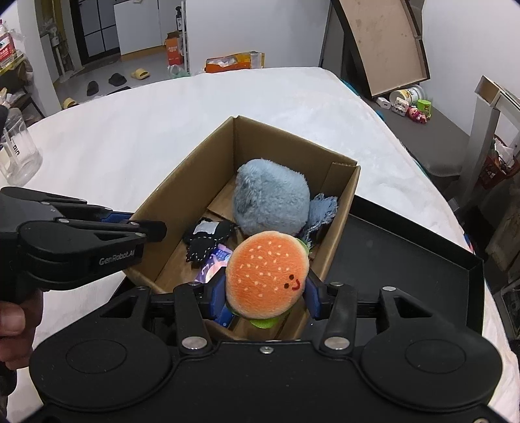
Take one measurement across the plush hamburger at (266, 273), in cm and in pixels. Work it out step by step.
Actual span ≈ 4.7 cm
Endpoints: (256, 319), (276, 231)
Span in pixels = √((276 - 256)² + (319 - 231)²) = 90 px
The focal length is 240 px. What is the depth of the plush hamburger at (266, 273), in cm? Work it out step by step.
Depth = focal length × actual span / span in pixels = 240 × 4.7 / 90 = 12.5 cm
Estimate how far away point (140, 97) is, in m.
0.504
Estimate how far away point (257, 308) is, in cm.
11.4
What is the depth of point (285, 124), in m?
0.441
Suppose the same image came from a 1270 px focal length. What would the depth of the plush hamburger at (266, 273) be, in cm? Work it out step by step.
Depth = focal length × actual span / span in pixels = 1270 × 4.7 / 90 = 66.3 cm
